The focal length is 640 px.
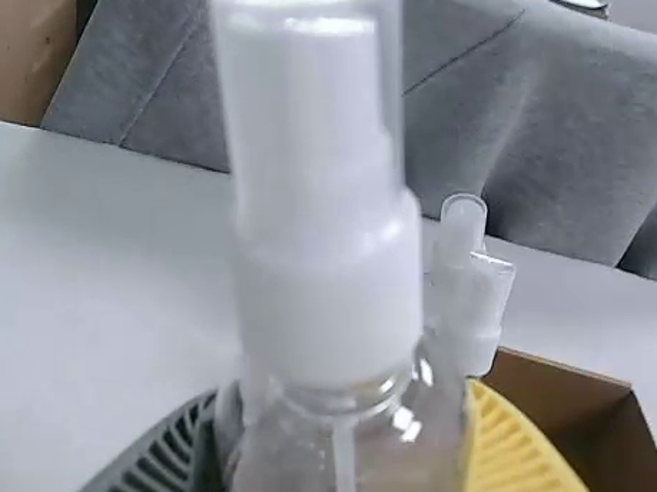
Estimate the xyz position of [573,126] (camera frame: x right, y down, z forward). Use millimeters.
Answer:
(163, -79, 437)

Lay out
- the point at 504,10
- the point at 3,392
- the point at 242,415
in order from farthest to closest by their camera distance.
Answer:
the point at 504,10
the point at 3,392
the point at 242,415

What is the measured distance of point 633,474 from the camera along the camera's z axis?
0.312 metres

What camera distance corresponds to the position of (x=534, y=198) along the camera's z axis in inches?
18.98

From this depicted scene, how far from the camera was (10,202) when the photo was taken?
395mm

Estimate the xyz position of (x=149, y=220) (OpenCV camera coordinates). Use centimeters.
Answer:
(-11.6, -1.6, 41.6)

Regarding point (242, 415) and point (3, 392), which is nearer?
point (242, 415)

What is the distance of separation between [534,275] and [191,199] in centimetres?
25.4

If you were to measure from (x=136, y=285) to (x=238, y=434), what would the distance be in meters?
0.284

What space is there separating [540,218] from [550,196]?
2.0 cm

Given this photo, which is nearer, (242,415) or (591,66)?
(242,415)

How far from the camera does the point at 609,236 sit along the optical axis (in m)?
0.496

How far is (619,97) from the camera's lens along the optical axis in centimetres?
41.7

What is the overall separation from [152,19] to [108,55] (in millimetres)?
51

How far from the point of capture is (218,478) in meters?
0.102

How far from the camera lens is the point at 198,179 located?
46.5 cm

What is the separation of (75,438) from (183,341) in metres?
0.078

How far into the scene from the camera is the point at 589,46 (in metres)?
0.395

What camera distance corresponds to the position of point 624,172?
18.03 inches

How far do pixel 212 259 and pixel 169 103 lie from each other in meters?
0.116

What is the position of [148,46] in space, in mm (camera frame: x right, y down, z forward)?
(-111, -122, 399)

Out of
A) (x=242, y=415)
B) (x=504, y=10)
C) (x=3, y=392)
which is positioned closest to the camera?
(x=242, y=415)

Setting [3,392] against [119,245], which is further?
[119,245]
